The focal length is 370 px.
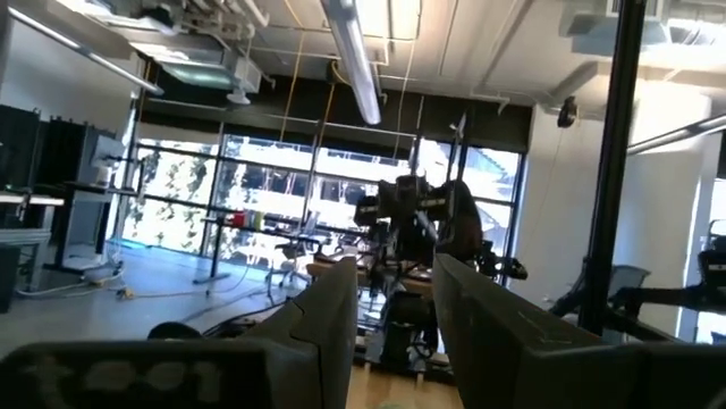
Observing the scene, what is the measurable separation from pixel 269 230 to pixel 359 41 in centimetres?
250.9

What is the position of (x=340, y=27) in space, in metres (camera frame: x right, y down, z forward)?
(-0.183, -1.335, 2.711)

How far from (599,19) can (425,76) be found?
206.6 cm

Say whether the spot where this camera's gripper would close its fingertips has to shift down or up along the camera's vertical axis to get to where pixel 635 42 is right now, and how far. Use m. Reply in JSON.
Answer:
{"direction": "up", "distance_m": 0.361}

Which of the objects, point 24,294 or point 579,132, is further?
point 579,132

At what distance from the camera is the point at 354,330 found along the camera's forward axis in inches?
3.70

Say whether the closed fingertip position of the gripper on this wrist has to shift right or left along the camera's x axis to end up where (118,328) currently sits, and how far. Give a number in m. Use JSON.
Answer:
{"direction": "left", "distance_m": 1.861}

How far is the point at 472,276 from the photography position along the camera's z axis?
89 mm

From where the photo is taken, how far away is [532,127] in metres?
4.49

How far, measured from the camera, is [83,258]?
388.1cm

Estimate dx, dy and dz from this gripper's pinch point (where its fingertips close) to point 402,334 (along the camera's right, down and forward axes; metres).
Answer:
(0.065, 0.241, 0.647)

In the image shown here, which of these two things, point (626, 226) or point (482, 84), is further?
point (482, 84)

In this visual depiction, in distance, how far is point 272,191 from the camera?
16.109 feet

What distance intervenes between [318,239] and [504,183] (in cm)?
243.6

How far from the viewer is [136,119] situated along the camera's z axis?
5.03 m

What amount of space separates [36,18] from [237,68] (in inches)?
72.82

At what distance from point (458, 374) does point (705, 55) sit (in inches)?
175.97

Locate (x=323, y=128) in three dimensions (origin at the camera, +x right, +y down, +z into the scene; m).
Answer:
(-0.567, -1.076, 4.995)

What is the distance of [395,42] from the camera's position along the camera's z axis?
13.074 ft

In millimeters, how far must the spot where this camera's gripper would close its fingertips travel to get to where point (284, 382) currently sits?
72

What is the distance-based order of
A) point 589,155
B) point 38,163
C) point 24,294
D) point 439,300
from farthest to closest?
point 589,155 → point 38,163 → point 24,294 → point 439,300

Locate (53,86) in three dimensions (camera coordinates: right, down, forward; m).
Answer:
(-3.257, -1.267, 3.797)

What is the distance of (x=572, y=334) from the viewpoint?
0.06 m

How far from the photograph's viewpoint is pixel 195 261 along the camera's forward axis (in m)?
4.87

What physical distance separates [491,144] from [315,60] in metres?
2.48

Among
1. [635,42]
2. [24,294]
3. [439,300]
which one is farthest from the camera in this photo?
[24,294]

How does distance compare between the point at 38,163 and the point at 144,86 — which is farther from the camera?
the point at 144,86
